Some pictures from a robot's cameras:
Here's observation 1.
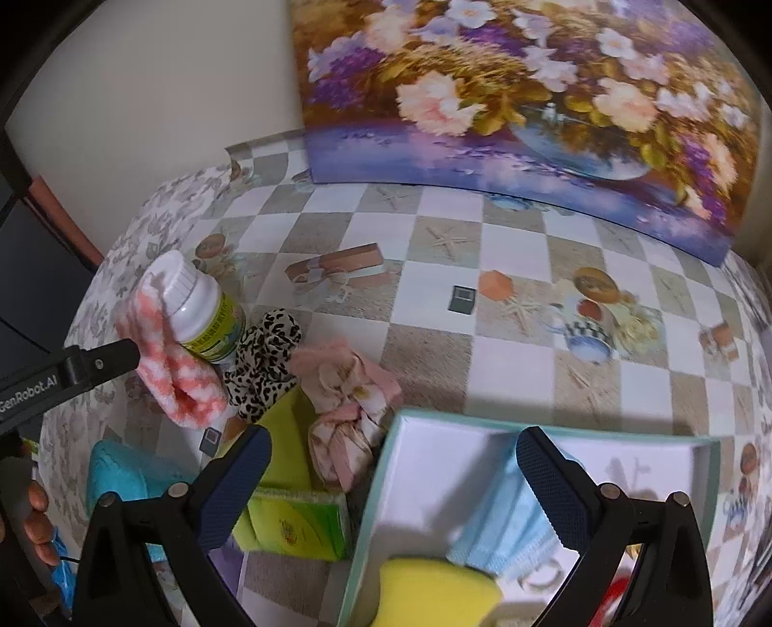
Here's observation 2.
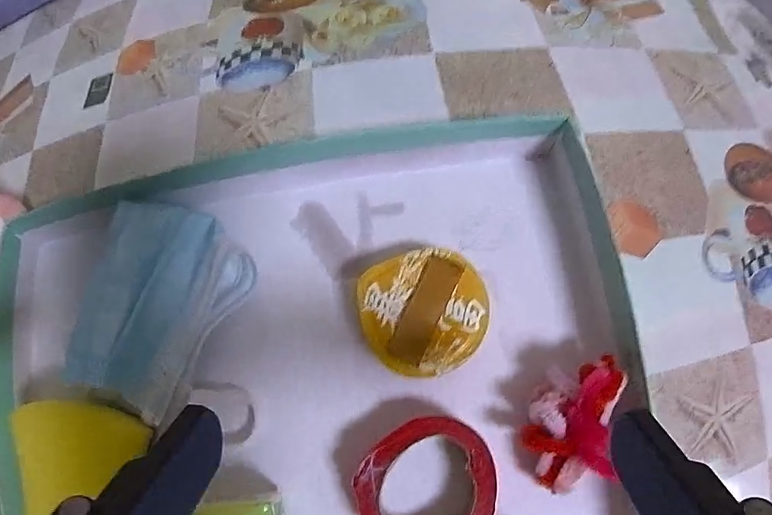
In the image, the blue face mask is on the left.
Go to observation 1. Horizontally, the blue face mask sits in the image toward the right.
